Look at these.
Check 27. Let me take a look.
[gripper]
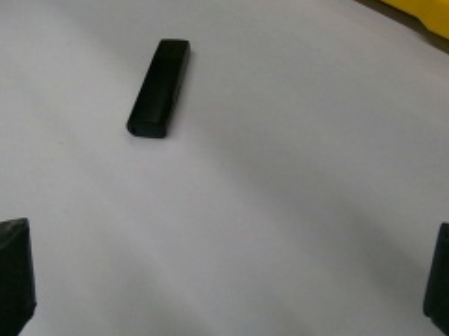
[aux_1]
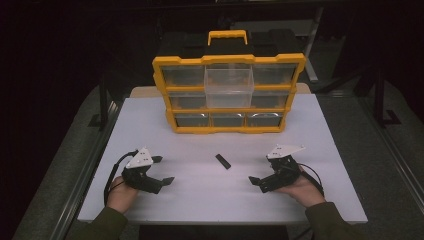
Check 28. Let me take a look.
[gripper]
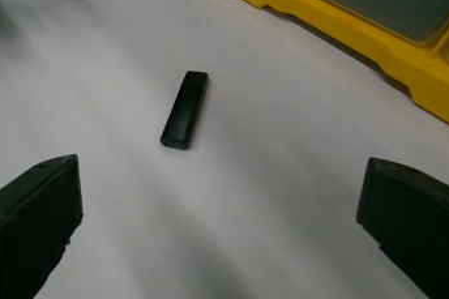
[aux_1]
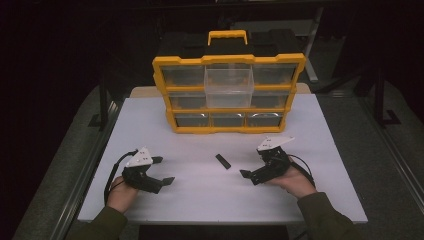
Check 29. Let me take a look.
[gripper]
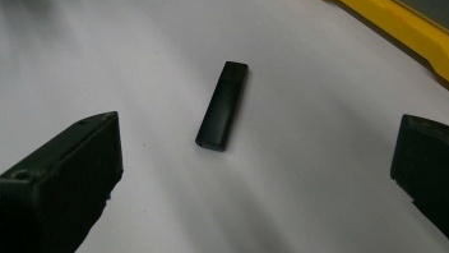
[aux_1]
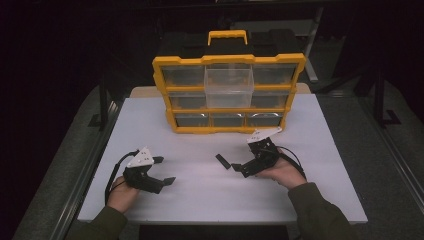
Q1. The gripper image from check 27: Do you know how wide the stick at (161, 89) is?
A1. 19 millimetres

